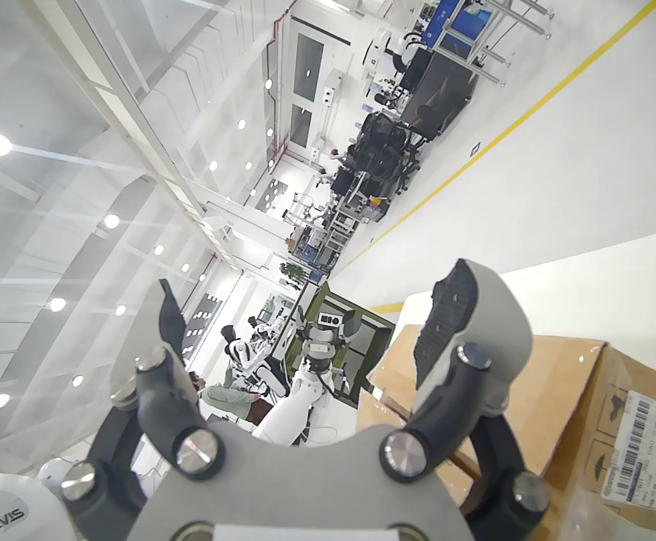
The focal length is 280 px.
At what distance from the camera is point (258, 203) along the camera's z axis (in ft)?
22.533

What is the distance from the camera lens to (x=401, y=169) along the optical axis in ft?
14.658

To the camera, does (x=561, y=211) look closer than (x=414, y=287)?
Yes

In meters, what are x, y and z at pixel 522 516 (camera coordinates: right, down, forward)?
(0.042, 0.053, 0.056)

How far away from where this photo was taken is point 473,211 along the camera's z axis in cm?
211.4

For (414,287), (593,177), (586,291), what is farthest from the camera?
(414,287)

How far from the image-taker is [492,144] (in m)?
2.341

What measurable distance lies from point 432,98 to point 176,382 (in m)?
4.433

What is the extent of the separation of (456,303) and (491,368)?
0.021 metres

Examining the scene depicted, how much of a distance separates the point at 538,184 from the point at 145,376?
2.023 meters

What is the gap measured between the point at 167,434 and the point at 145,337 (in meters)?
0.039

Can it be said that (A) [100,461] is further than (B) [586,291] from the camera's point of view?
No

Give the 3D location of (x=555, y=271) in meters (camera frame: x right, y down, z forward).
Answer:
(0.371, 0.003, 0.443)

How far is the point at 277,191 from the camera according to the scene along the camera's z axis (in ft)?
22.277

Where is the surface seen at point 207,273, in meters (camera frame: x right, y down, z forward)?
(-3.254, 0.091, 7.076)

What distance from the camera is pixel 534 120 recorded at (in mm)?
1893

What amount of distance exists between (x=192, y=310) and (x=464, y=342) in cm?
768.9

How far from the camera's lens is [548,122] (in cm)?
173.0

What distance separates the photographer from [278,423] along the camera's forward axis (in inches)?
23.39

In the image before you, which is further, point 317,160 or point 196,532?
point 317,160

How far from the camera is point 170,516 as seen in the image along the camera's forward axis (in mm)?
46

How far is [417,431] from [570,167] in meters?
1.893

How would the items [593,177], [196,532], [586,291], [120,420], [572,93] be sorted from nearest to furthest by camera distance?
1. [196,532]
2. [120,420]
3. [586,291]
4. [593,177]
5. [572,93]
